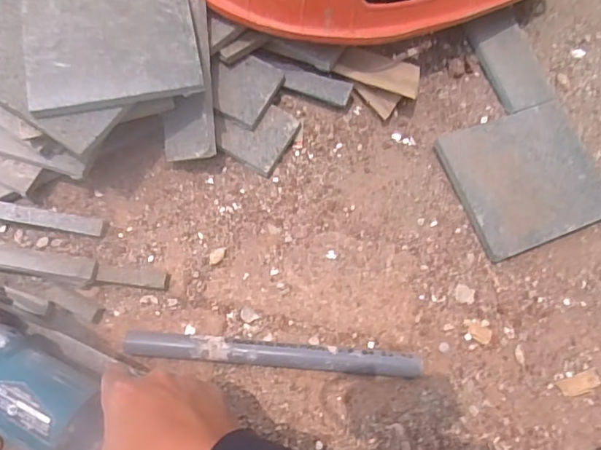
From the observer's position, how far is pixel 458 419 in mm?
471

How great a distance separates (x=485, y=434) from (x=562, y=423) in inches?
3.07

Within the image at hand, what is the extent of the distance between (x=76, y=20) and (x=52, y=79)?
6.4 centimetres

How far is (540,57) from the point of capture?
0.585 m

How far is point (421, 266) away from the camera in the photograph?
509 mm

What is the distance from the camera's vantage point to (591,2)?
0.610m

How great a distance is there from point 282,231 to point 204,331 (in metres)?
0.124

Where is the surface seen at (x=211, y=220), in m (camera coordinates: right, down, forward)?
(-0.090, -0.005, 0.515)

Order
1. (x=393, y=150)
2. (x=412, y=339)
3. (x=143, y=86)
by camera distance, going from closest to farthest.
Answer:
(x=143, y=86)
(x=412, y=339)
(x=393, y=150)

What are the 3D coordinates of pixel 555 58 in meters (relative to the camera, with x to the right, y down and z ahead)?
(0.294, -0.192, 0.587)

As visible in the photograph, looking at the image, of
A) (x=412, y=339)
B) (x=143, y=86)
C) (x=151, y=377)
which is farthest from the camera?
(x=412, y=339)

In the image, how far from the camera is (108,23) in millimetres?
463

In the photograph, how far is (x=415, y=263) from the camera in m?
0.508

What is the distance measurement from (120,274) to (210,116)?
0.573ft

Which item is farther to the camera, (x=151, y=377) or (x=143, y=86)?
(x=143, y=86)

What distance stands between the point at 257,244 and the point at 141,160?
0.508 feet

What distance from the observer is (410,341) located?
0.489 meters

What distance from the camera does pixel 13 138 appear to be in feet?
1.618

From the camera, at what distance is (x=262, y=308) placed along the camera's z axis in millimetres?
494

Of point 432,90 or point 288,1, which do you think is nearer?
point 288,1

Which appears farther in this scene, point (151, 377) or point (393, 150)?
point (393, 150)

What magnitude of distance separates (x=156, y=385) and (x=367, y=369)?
0.677 feet

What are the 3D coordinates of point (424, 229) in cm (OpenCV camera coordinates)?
(12.7, 0.4, 52.2)
